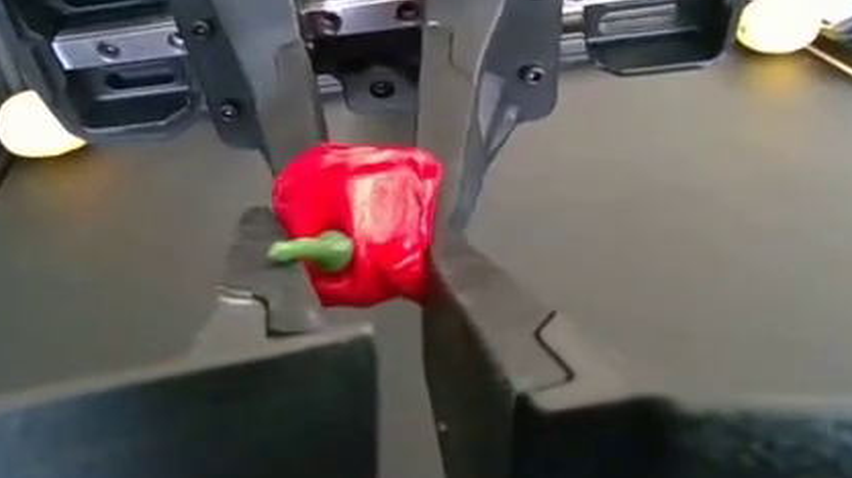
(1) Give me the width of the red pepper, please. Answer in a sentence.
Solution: In reality, the red pepper is 2.6 cm wide.
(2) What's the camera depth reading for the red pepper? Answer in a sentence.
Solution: The red pepper sits 11.1 cm from the camera.
